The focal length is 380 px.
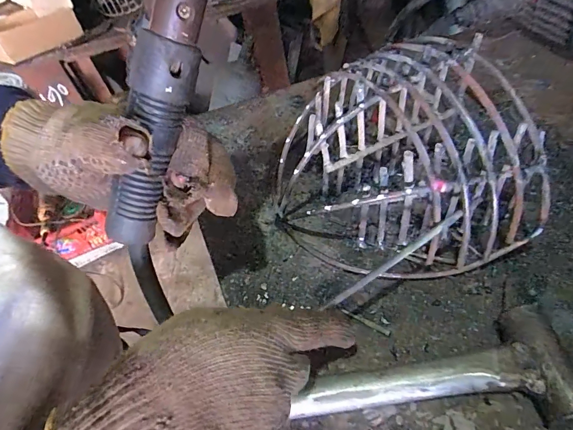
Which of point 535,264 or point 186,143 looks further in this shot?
point 535,264

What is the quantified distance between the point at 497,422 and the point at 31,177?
1.164ft

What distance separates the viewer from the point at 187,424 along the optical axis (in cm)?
16.8

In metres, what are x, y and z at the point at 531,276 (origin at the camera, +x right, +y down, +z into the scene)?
(0.196, 0.050, 0.301)

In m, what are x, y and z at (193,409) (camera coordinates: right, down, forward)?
(-0.042, 0.088, 0.170)

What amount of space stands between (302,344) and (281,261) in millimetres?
125

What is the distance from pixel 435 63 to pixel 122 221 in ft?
0.858

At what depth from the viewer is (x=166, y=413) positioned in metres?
0.169

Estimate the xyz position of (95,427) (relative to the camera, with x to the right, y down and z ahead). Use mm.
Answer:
(-84, 93, 165)

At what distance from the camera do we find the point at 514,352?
0.245 meters

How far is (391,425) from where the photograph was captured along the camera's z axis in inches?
9.61

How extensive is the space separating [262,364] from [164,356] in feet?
0.155

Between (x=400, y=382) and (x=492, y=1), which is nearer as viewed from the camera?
(x=400, y=382)

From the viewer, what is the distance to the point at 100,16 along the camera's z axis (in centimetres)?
116.7

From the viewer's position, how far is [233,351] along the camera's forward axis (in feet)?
0.595

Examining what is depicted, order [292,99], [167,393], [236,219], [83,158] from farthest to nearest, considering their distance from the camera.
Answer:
1. [292,99]
2. [236,219]
3. [83,158]
4. [167,393]

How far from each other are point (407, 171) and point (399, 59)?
0.105 meters

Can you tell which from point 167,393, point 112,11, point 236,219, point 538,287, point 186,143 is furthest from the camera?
point 112,11

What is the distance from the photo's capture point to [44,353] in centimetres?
23.4

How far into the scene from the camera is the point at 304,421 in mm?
249

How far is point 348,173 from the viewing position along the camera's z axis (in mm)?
364

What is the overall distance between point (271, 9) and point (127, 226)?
1009mm

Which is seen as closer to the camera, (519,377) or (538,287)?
(519,377)
